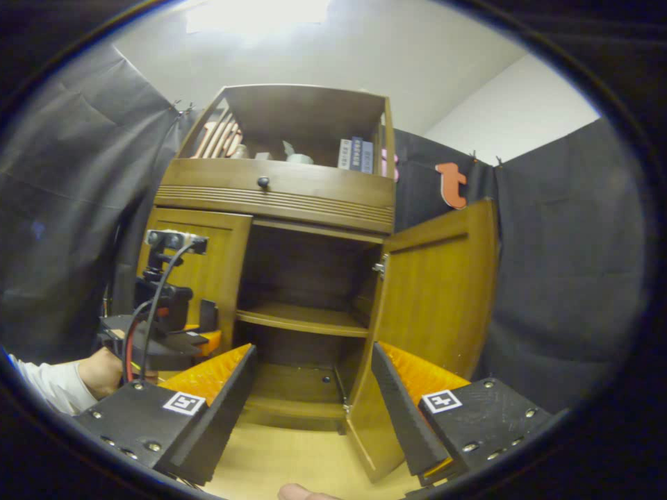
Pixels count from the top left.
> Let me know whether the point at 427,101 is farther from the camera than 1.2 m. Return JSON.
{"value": true}
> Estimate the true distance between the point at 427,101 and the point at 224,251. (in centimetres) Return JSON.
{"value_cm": 231.5}
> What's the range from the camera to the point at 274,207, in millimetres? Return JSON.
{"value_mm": 427}
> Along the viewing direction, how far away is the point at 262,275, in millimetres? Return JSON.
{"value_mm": 755}
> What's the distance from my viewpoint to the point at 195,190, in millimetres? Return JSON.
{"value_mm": 411}
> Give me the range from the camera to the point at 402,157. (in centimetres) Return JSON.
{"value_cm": 93.5}
